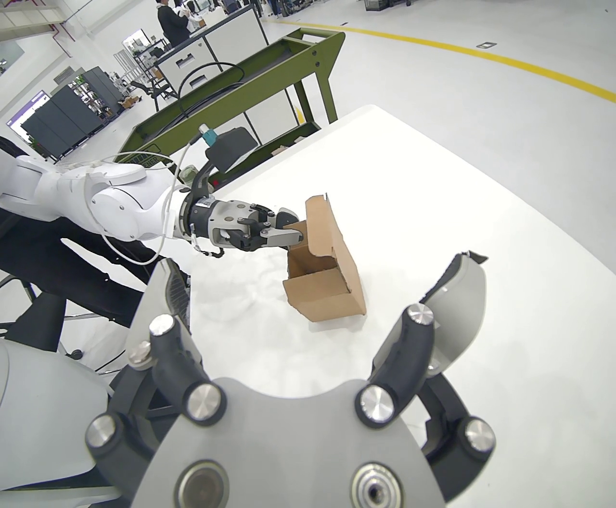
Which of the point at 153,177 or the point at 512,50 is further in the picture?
the point at 512,50

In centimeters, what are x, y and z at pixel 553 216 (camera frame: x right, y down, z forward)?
(98.3, -10.3, 83.1)

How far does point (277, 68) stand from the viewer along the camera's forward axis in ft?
1.845

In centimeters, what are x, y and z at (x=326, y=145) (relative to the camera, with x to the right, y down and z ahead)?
(5.8, -25.2, 59.1)

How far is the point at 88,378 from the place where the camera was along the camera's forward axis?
38.5 cm

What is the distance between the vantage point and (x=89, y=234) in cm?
77.2

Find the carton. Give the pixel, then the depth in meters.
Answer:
[327, 283], 0.267 meters

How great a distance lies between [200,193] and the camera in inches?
12.44

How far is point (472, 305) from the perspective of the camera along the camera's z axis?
7.8 cm

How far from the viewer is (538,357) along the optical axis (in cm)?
22.4

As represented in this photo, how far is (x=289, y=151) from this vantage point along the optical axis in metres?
0.644

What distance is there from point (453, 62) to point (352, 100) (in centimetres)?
81.4

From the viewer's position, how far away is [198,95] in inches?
32.70

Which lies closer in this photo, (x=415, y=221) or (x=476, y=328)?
(x=476, y=328)

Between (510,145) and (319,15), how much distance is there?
5.136 meters

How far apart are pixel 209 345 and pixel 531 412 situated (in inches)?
17.43

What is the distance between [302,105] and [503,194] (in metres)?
0.849
